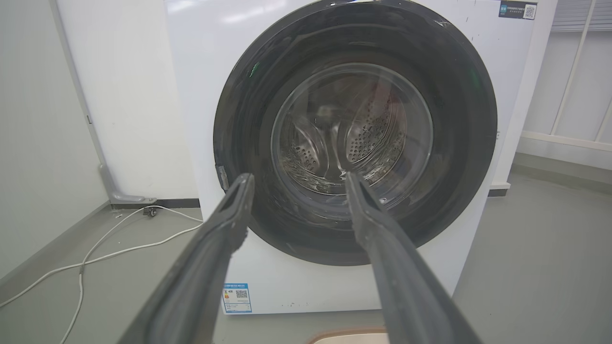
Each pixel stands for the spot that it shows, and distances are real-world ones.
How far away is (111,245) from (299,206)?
893mm

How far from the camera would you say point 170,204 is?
1143mm

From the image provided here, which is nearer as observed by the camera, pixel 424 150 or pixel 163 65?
pixel 424 150

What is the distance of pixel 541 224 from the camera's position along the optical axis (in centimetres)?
96.0

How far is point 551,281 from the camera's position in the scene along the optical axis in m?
0.699

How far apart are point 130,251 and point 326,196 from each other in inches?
33.10

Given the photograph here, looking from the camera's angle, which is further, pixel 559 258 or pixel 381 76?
pixel 559 258

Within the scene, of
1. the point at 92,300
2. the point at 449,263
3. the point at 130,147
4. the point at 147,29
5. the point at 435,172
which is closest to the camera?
the point at 435,172

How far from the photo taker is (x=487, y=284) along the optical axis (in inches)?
28.06

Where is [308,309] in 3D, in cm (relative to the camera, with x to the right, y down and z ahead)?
(1.0, 38.3, 61.4)

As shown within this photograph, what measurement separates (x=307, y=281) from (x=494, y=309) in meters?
0.548

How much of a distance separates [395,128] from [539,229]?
3.220 feet

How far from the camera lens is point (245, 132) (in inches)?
16.17

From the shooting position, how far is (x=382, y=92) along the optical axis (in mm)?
432

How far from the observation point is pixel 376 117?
468 mm

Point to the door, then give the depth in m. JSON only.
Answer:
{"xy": [248, 119], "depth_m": 0.404}

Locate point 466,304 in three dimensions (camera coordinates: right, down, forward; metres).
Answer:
(0.460, 0.401, 0.649)

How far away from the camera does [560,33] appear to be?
127.1 centimetres
